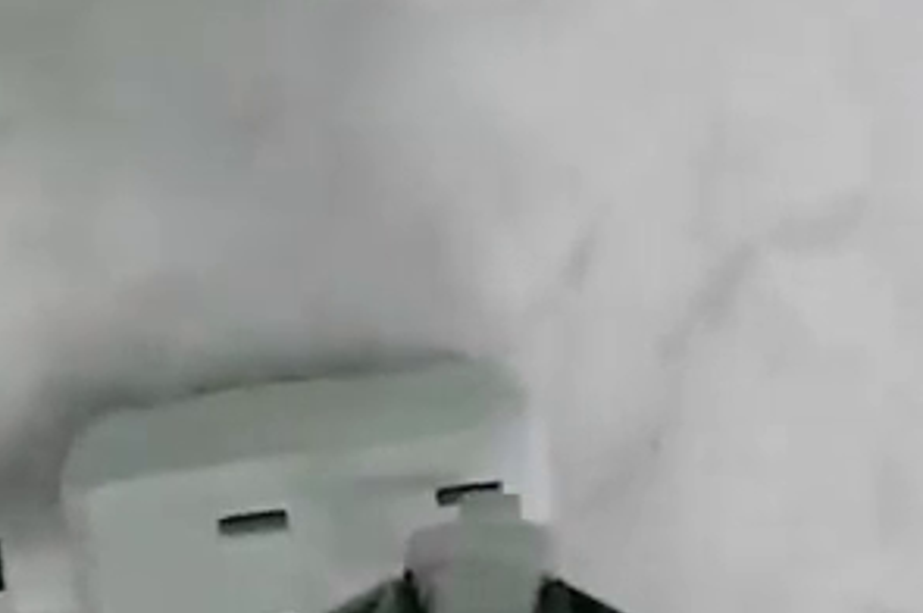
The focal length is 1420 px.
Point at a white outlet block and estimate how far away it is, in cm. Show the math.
Pixel: (233, 511)
Opposite edges: (82, 565), (544, 469)
Size in pixels = √((544 - 82)² + (565 - 469)²) = 472 px
Physical size ≈ 5.1 cm
Distance from the camera = focal length × physical size / size in pixels = 1420 × 5.1 / 472 = 15.3 cm
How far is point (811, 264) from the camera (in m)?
0.17
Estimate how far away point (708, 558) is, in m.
0.18
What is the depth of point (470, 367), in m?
0.16
